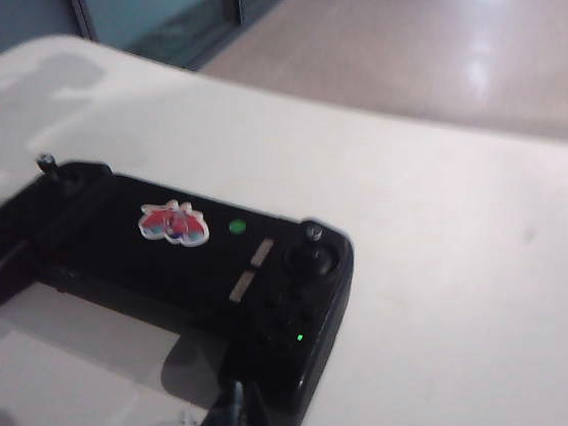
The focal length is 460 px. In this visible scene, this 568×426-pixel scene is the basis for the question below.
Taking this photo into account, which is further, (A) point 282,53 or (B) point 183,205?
(A) point 282,53

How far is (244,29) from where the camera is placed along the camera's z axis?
228.2 cm

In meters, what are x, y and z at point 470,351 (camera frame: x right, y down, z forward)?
(0.096, 0.071, 0.238)

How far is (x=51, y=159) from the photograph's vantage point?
0.281 metres

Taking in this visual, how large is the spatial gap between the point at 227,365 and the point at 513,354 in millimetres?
145

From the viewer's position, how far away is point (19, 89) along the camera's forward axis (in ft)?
1.519

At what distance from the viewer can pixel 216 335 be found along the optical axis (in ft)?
0.772

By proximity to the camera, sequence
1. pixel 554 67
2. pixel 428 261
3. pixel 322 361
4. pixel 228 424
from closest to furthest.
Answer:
pixel 228 424 → pixel 322 361 → pixel 428 261 → pixel 554 67

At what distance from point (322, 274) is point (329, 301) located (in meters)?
0.016

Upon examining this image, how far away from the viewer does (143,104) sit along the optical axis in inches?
17.15

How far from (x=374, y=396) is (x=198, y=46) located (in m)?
2.007

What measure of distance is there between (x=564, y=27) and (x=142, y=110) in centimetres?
238.3

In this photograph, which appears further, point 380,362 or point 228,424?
point 380,362

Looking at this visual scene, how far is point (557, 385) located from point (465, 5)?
2.598 metres

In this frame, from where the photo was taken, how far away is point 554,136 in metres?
1.540

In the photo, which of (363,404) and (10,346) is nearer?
(363,404)

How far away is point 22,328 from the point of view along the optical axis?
26.1 centimetres

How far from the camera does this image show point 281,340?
0.665ft

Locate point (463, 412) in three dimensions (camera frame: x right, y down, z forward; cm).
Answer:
(8.3, 9.2, 21.6)

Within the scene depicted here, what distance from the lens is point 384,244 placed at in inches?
11.58

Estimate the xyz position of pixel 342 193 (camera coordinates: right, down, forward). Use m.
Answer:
(0.043, -0.014, 0.332)

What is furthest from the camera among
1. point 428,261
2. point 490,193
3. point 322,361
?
point 490,193

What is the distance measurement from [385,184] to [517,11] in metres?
2.468
